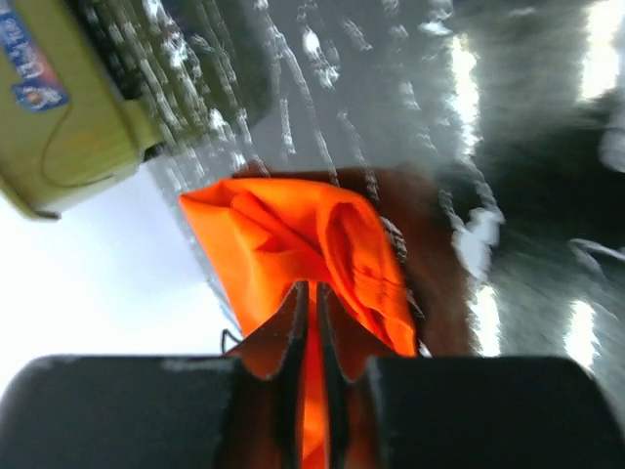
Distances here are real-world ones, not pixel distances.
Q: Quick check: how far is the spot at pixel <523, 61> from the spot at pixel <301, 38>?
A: Best guess: 3.2 in.
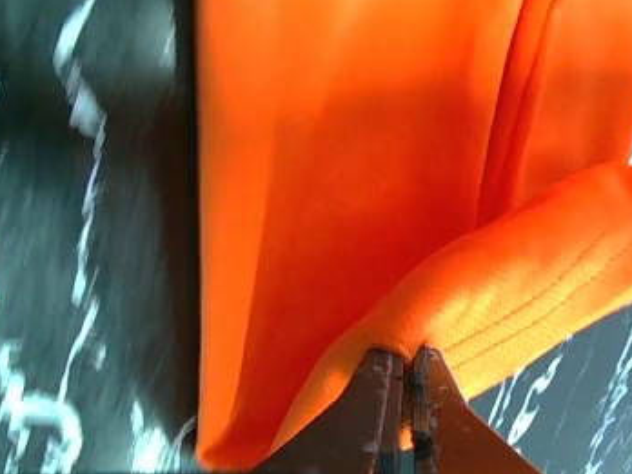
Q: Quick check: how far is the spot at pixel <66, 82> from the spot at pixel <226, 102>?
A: Best guess: 1.4 in.
